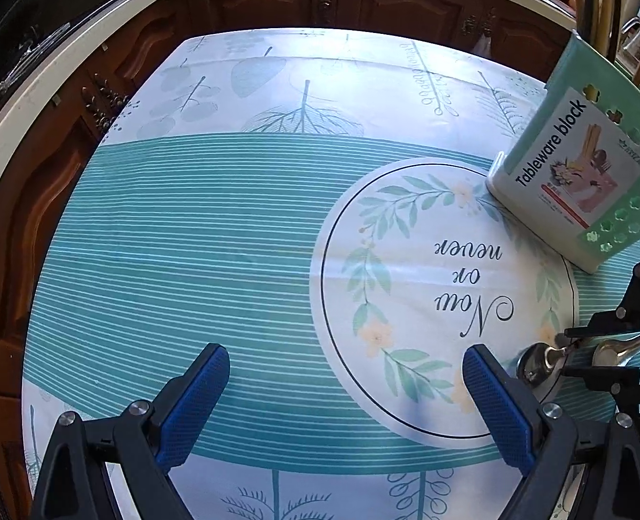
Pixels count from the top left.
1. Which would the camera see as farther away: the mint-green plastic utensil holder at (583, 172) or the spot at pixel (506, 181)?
The spot at pixel (506, 181).
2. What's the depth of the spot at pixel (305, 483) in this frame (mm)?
122 mm.
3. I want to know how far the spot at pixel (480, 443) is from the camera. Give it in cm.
12.7 cm.
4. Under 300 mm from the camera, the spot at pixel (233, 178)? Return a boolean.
True
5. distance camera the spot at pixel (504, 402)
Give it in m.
0.072 m.
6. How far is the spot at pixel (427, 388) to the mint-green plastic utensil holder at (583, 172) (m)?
0.165 m.
